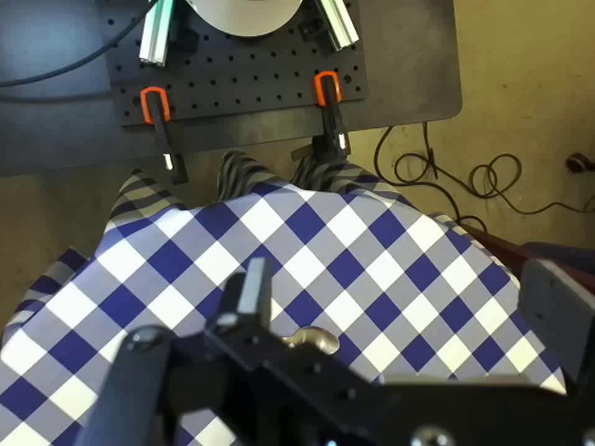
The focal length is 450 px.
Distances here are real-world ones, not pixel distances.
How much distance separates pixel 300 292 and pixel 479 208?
1221mm

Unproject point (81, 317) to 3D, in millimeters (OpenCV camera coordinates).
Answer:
(-270, 118, 576)

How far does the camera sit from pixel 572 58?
1.656 metres

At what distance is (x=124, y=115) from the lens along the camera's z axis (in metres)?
0.543

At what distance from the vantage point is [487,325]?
0.693 metres

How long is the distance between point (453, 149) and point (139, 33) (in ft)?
4.240

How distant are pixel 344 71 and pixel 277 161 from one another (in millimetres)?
844

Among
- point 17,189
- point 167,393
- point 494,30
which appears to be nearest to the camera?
point 167,393

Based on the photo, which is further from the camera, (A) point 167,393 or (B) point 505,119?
(B) point 505,119

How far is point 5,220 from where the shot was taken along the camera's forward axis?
1.309 metres

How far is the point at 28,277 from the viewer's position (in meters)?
1.338

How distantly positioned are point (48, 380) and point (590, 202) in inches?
73.72

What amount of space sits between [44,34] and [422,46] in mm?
471

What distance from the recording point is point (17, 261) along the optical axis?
132.7 cm

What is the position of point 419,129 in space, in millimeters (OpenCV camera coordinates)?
(425, -324, 1568)

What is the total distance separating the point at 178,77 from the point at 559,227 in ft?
5.405

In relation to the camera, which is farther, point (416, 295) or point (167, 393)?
point (416, 295)

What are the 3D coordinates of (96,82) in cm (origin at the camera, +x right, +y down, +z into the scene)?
(-23.7, -16.7, 54.3)

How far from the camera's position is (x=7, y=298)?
1.332 meters

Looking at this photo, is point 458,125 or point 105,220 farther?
point 458,125

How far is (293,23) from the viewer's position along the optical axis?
22.67 inches

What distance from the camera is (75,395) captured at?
0.583 m

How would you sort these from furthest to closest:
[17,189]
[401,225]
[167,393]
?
[17,189] → [401,225] → [167,393]
